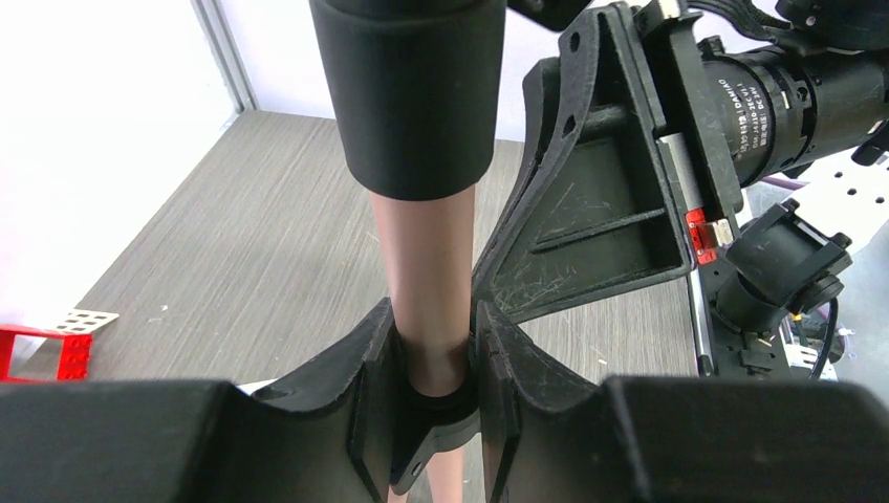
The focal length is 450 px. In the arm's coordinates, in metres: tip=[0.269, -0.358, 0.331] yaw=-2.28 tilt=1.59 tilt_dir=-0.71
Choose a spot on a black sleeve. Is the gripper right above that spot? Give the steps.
Black sleeve: pixel (409, 94)
Spot straight below the gripper: below the picture
Gap right in the picture ≈ 0.000 m
Gap up in the picture ≈ -0.022 m (as if seen from straight overhead; perspective puts the point's pixel above the landing spot)
Picture right, in the arm's axes = (cos(yaw), sin(yaw)) = (cos(-2.28), sin(-2.28)) = (-0.651, -0.759)
Picture up, in the arm's axes = (-sin(yaw), cos(yaw)) = (0.759, -0.651)
Move = gap right * picture right + gap up * picture up = 0.000 * (-0.651, -0.759) + (-0.022) * (0.759, -0.651) = (-0.017, 0.014) m
New position = tip + move = (0.269, -0.358) + (-0.017, 0.014) = (0.252, -0.344) m
Length of the move = sqrt((-0.017)^2 + 0.014^2) = 0.022 m
Lined up (within 0.02 m)? 0.022 >= 0.02, so no
